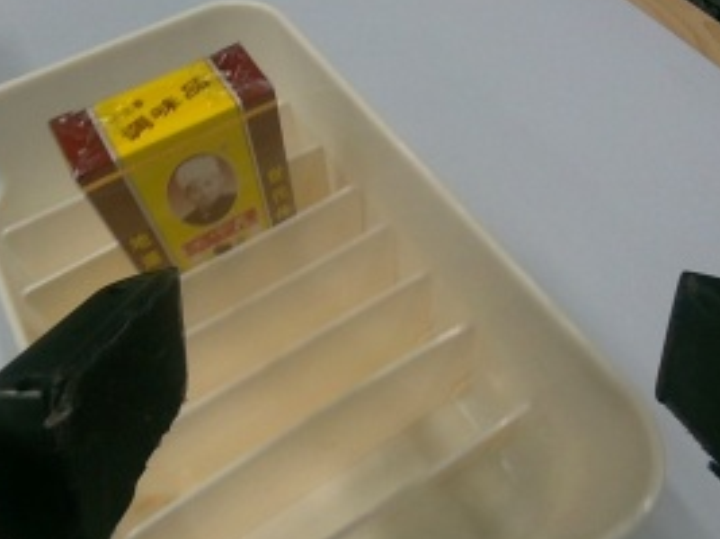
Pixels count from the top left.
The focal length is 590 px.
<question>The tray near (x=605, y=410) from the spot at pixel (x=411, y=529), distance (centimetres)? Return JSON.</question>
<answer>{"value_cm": 9.8}</answer>
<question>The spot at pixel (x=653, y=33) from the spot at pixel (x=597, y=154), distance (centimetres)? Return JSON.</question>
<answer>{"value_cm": 11.5}</answer>
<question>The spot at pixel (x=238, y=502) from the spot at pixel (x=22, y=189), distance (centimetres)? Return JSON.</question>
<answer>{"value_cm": 15.6}</answer>
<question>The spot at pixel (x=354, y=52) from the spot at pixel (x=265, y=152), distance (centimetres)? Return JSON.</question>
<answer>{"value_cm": 20.7}</answer>
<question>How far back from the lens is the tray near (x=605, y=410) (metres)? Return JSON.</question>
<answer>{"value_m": 0.158}</answer>
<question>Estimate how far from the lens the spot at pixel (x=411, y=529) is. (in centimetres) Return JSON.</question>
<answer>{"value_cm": 21.9}</answer>
